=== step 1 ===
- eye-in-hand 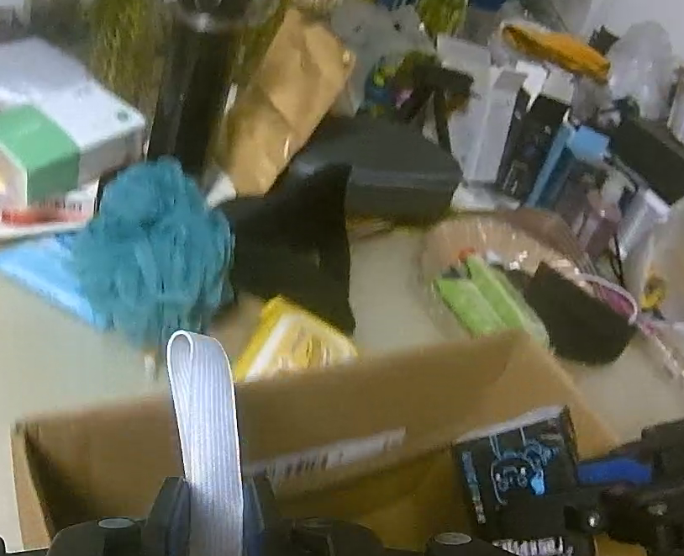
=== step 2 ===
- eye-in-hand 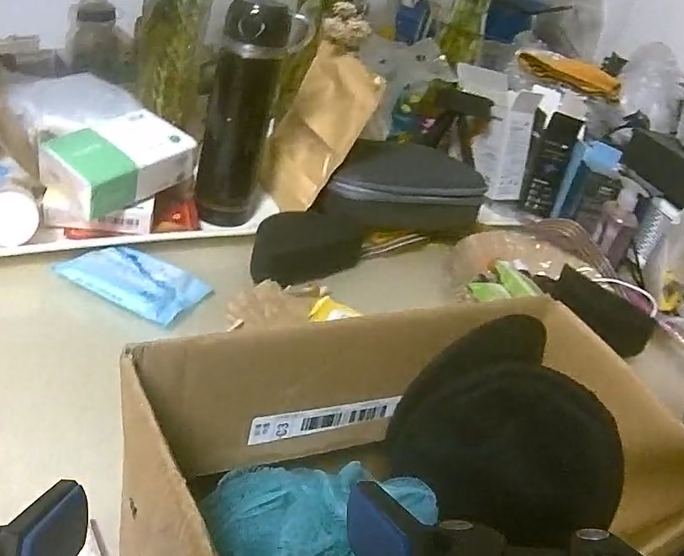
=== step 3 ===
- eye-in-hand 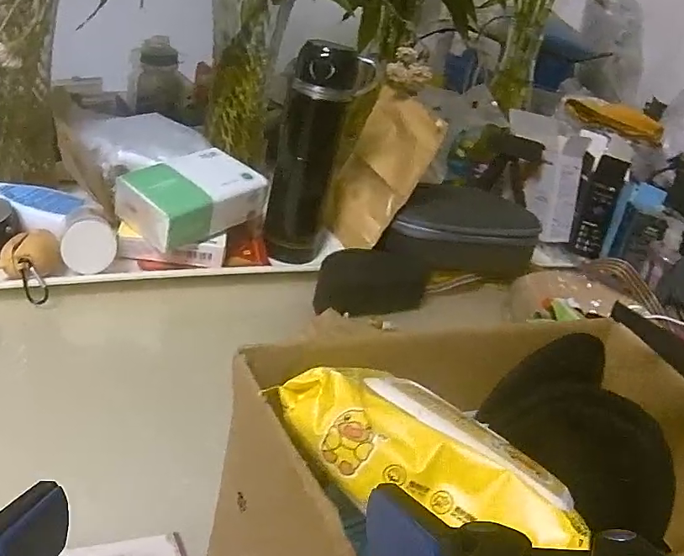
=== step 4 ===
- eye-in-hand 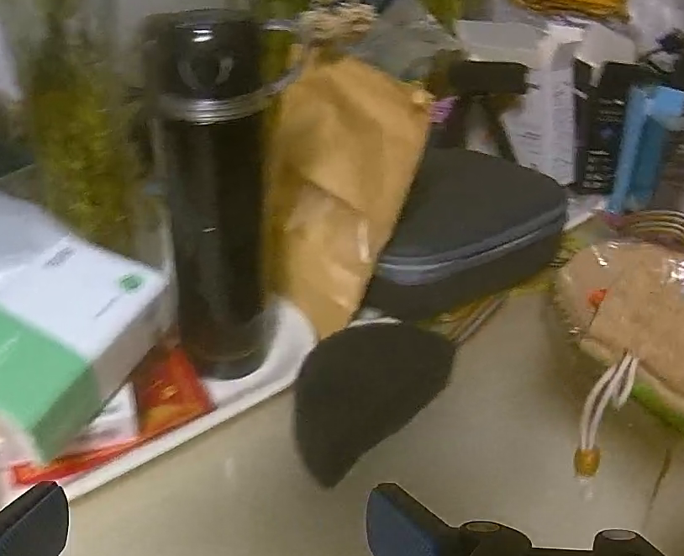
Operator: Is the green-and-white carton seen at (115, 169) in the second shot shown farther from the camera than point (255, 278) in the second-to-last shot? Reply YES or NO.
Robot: NO
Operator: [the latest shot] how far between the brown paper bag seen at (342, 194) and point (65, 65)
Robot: Approx. 21.6 cm
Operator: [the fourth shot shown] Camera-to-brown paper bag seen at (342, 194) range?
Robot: Approx. 45.2 cm
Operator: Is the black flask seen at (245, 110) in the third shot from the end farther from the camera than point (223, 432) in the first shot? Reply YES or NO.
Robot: YES
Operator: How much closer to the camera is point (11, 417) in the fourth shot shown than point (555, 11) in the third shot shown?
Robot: 121.1 cm
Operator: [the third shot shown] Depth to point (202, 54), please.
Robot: Approx. 114.5 cm
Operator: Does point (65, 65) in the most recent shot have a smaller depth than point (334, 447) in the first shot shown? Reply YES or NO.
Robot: NO
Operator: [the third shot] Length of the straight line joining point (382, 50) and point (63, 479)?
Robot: Approx. 68.5 cm
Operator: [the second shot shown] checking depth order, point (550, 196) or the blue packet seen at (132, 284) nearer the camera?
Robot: The blue packet seen at (132, 284)
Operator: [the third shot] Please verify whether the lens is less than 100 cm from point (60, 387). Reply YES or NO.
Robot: YES
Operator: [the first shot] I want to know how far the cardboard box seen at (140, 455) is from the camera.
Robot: Approx. 22.5 cm
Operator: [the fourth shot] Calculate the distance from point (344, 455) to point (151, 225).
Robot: Approx. 24.7 cm
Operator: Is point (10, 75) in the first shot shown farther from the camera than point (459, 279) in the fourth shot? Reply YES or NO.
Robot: YES
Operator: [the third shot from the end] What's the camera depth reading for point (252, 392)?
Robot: Approx. 27.8 cm
